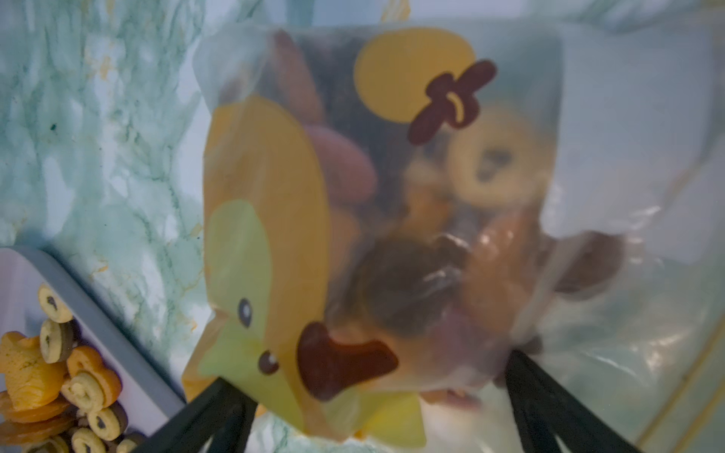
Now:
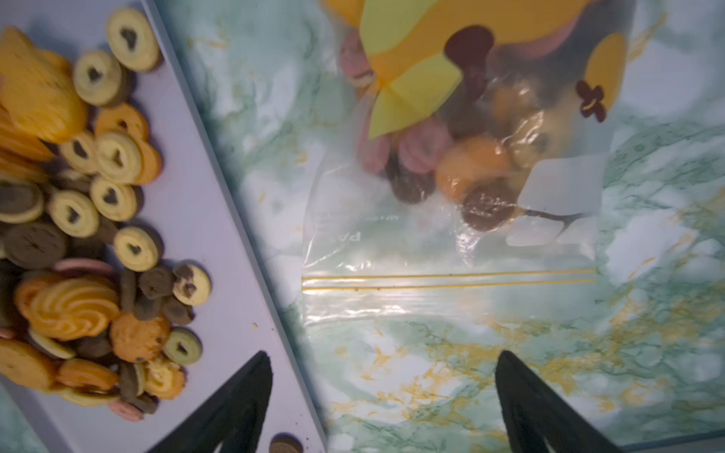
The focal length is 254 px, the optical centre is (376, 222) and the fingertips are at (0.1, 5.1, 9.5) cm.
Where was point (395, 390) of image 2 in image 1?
out of view
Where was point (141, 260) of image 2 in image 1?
out of view
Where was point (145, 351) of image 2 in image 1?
out of view
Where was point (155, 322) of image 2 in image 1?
out of view
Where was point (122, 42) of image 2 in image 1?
[50, 307]
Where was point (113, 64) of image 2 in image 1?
[52, 326]
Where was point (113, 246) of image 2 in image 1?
out of view
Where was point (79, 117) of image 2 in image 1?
[53, 377]
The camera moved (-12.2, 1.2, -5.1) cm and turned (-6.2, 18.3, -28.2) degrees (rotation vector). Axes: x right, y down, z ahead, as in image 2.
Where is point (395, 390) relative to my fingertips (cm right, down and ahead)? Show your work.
Same point in image 1: out of view, so can't triangulate
Estimated depth ~ 19.8 cm
Right of the camera ~ 1.5 cm
Down from the camera ~ 12.3 cm
Offset = (right, down, depth) - fingertips = (1.5, 12.3, 19.8) - (0.1, 5.1, 9.5) = (1.4, 7.2, 10.3) cm
Between the fingers? no
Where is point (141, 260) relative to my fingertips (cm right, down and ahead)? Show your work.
Same point in image 1: out of view, so can't triangulate
Estimated depth ~ 17.6 cm
Right of the camera ~ -16.5 cm
Down from the camera ~ 2.5 cm
Offset = (right, down, depth) - fingertips = (-16.5, 2.5, 17.6) - (0.1, 5.1, 9.5) = (-16.6, -2.6, 8.1) cm
Between the fingers? no
